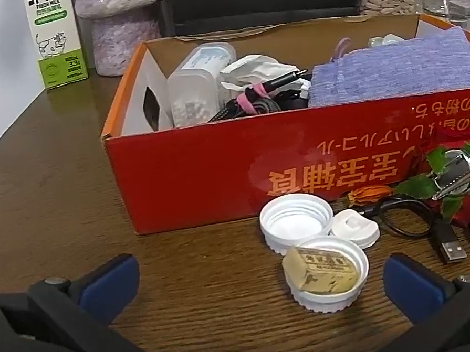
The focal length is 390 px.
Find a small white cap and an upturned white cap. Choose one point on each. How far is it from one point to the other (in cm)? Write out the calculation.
Small white cap: pixel (355, 227), depth ≈ 21.6 cm
Upturned white cap: pixel (295, 221), depth ≈ 21.6 cm
Offset across the image ≈ 3.4 cm
Depth offset = 21.6 - 21.6 = 0.0 cm
Total distance = √(offset across the image² + depth offset²) = √(3.4² + 0.0²) = 3.4 cm
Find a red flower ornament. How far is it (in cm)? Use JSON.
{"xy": [460, 177], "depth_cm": 20.4}
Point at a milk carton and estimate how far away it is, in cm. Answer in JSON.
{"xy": [50, 14], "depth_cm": 48.5}
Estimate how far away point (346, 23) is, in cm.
41.6
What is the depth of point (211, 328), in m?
0.177
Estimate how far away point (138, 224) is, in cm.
23.3
